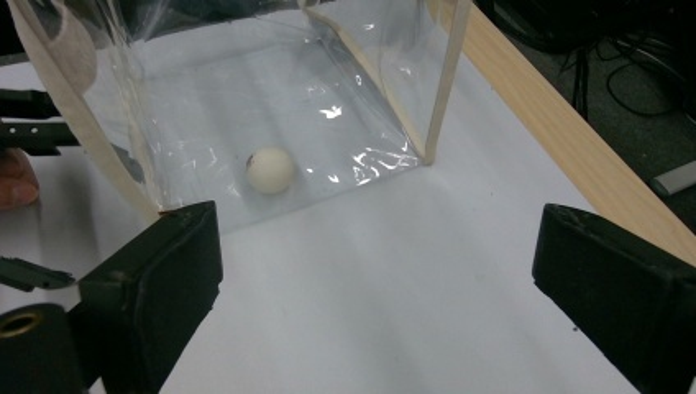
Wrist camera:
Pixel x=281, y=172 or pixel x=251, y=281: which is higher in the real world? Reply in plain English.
Of pixel x=281, y=172 and pixel x=251, y=281, pixel x=281, y=172 is higher.
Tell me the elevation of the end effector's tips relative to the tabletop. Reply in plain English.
The tool tip's height over the tabletop is 18 centimeters.
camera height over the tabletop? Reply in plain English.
The camera is 28 centimeters above the tabletop.
